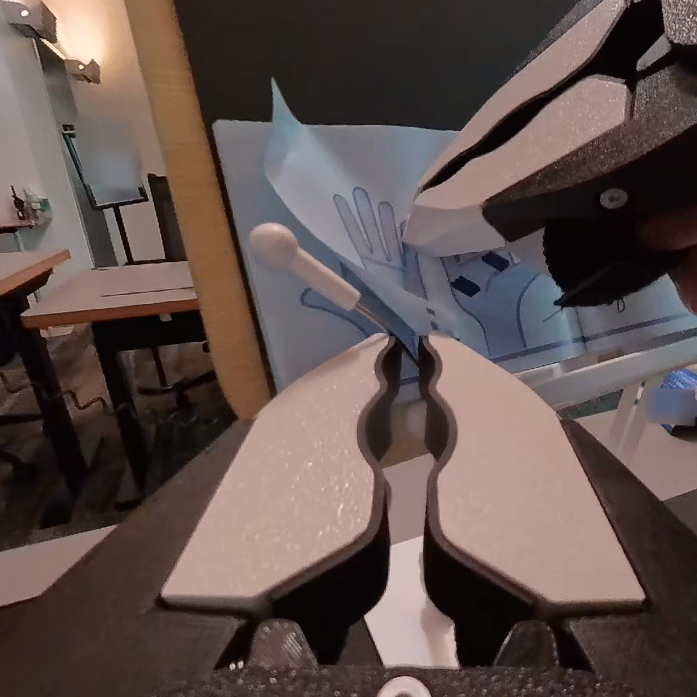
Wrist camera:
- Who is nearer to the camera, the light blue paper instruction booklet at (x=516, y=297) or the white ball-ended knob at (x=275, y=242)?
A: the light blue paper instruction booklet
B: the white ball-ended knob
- B
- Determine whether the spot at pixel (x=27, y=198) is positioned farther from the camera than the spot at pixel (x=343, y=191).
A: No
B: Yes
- B
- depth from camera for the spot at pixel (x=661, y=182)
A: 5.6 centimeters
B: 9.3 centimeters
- B
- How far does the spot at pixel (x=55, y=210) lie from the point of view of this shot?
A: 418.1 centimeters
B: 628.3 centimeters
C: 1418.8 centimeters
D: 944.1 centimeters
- A
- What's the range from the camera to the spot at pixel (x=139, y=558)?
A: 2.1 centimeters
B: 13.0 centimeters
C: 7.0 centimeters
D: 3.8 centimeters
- C
